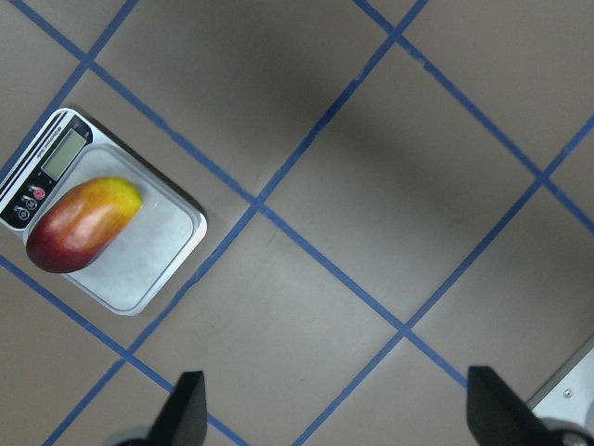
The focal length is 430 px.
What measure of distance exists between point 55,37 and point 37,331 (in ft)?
1.104

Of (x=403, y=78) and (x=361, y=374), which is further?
(x=361, y=374)

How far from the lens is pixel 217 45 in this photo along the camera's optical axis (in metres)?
0.472

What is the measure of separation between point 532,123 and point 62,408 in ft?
2.160

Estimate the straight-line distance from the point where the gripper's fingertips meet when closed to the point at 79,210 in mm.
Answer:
336

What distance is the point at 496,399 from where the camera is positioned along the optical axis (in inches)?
4.84

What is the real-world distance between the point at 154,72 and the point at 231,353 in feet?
1.109

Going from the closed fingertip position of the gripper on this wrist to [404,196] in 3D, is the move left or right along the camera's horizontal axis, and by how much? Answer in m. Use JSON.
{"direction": "right", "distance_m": 0.110}

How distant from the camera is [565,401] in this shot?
54.2 cm

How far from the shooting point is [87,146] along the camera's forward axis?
0.449 m

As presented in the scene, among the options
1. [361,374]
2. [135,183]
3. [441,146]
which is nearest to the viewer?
[135,183]

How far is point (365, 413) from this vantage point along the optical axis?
0.544 meters

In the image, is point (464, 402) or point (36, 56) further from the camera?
point (464, 402)

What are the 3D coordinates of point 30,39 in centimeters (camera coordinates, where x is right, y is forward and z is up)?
(-29.2, 46.4, 20.1)

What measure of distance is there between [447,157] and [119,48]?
1.269 ft

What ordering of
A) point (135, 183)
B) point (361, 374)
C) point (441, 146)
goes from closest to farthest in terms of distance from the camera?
point (135, 183)
point (441, 146)
point (361, 374)

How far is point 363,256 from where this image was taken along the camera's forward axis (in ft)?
1.685

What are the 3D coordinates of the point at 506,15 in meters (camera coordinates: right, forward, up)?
(0.231, 0.478, 0.233)

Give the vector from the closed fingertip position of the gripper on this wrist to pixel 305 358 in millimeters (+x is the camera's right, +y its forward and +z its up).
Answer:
(-5, 370, -107)

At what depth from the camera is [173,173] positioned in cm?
49.1

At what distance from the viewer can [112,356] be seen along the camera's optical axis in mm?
520

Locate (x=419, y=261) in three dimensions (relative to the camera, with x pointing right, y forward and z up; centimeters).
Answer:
(14.4, 51.7, -4.4)

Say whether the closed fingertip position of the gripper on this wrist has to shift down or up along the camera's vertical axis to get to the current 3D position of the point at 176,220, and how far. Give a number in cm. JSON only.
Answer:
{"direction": "up", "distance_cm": 6.2}

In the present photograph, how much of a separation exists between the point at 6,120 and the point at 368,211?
16.51 inches

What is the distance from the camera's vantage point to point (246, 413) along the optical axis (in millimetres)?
538

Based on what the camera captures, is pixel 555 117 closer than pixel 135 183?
No

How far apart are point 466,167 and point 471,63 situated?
0.382 feet
